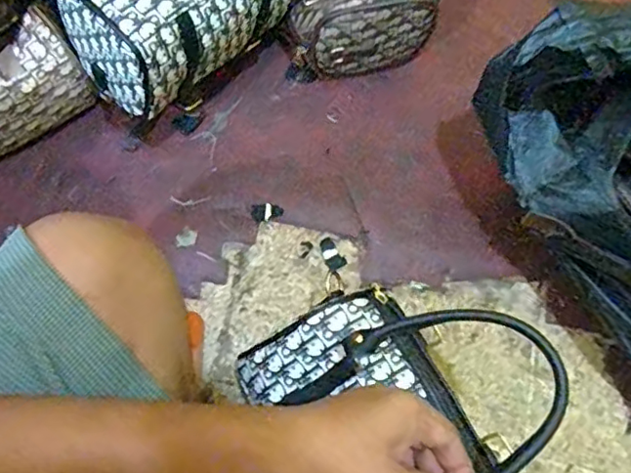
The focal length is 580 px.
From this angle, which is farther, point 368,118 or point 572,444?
point 368,118

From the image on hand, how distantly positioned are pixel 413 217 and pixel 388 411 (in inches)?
12.55

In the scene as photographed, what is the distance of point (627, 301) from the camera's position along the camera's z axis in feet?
1.760

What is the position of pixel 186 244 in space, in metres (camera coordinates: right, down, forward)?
(-0.138, 0.008, 0.608)

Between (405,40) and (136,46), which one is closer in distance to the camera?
(136,46)

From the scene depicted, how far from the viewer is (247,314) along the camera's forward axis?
0.602 metres

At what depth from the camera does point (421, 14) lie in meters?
0.601

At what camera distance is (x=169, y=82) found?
530 mm

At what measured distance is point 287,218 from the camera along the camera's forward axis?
633mm

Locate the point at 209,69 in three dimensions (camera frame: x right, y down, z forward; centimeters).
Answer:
(-11.1, -17.4, 58.8)

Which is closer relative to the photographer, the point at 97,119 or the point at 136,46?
the point at 136,46

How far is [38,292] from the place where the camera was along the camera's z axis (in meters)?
0.367

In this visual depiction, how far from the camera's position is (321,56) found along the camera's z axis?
63.2 centimetres

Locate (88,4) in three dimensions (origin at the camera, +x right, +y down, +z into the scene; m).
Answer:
(-0.198, -0.202, 0.479)

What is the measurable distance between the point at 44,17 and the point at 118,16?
5.39 inches

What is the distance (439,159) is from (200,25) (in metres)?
0.302

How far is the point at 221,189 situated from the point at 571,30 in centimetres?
36.6

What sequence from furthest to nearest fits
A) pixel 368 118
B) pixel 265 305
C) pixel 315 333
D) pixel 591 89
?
pixel 368 118
pixel 265 305
pixel 591 89
pixel 315 333

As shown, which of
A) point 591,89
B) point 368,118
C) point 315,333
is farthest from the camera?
point 368,118

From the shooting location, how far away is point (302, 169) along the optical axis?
65.1 cm

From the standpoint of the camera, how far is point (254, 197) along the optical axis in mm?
633

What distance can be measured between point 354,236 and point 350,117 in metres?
0.145

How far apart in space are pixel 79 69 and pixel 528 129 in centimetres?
44.8
